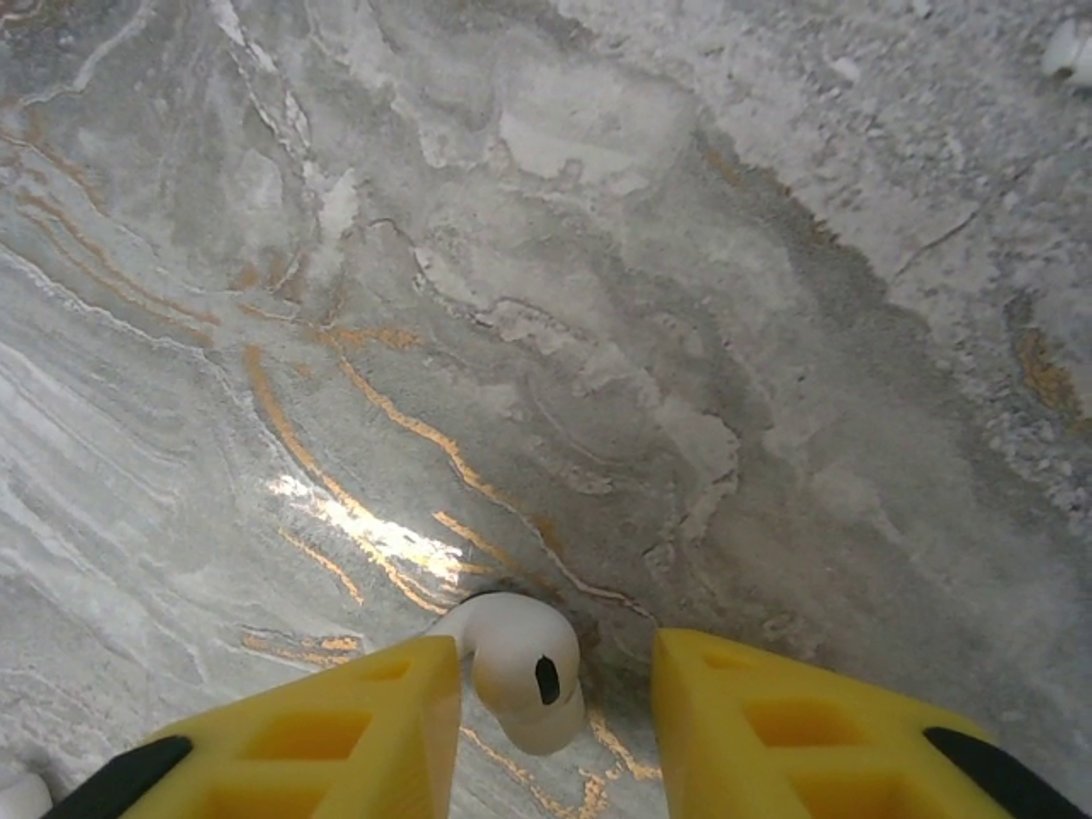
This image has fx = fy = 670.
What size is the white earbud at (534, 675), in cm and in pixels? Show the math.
Real size ≈ 2.4 cm
Opposite edges: (474, 596), (578, 732)
Size in pixels = sqrt((578 - 474)^2 + (732 - 596)^2) = 171 px
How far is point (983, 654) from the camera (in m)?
0.083
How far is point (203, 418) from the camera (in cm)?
10.8
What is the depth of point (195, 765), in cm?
6.0
